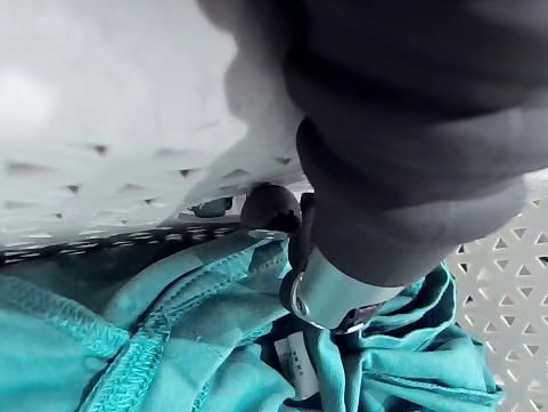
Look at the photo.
How much further away from here is the point at <173, 380> than the point at <498, 56> (millimeters)? Just the number.
78

Give the depth of the point at <99, 226> relative to the camera. Give it in millimeters. Just the number.
91

depth of the point at <37, 121>
Give it in millimeters. Just the number.
42

Pick the nearer of the point at <3, 9> and the point at <63, 210>.
point at <3, 9>

